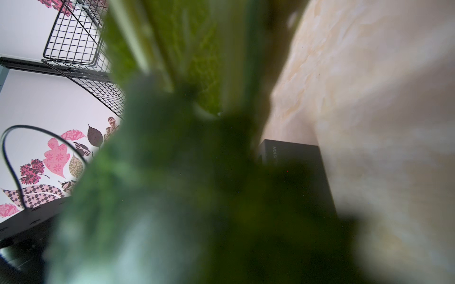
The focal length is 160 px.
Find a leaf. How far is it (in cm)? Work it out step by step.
Pixel: (57, 158)
Opposite edges: (44, 153), (68, 160)
Span in the image = √((68 - 44)² + (160 - 153)²) = 25 px
Real span ≈ 8.9 cm
Distance from the camera = focal length · real span / span in the image = 160 · 8.9 / 25 = 57.0 cm
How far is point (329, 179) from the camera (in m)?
0.15
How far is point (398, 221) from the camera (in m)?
0.09
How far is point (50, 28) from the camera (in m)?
0.47
